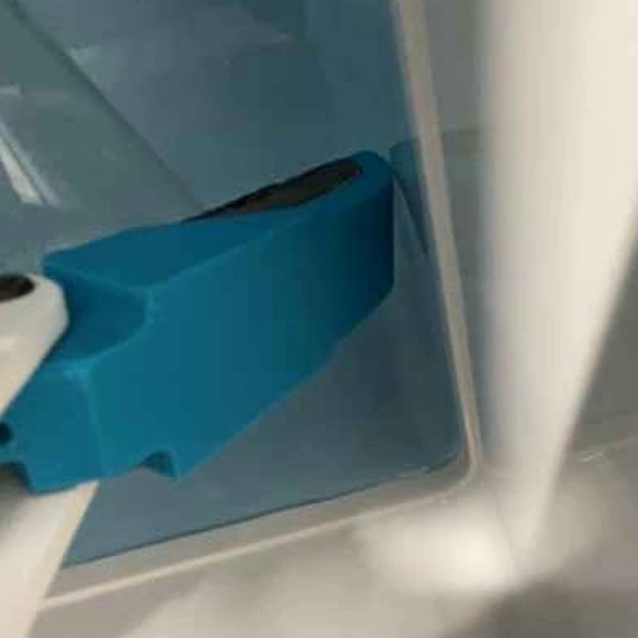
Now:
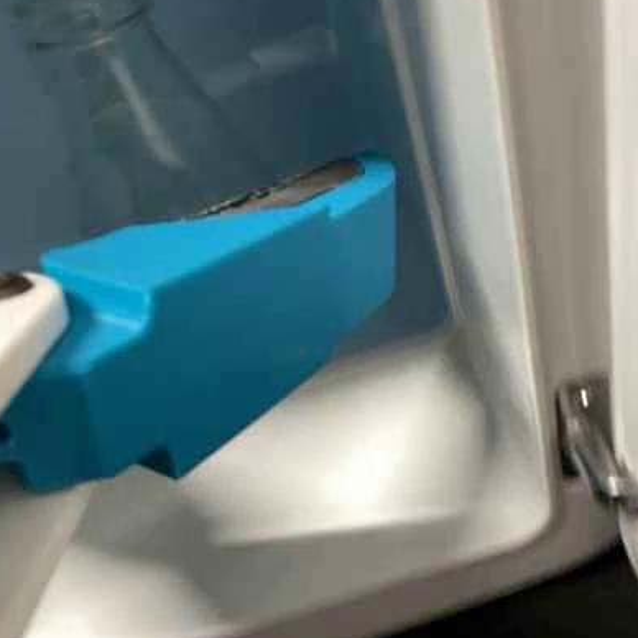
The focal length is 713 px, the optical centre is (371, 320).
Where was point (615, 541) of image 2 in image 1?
out of view
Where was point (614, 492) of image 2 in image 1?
out of view
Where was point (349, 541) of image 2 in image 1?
out of view
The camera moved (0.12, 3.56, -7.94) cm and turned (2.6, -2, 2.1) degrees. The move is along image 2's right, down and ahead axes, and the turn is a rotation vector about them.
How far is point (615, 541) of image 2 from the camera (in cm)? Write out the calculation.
In image 1: out of view, so can't triangulate
Depth ~ 19.7 cm
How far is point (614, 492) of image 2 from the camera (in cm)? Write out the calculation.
In image 1: out of view, so can't triangulate
Depth ~ 15.5 cm
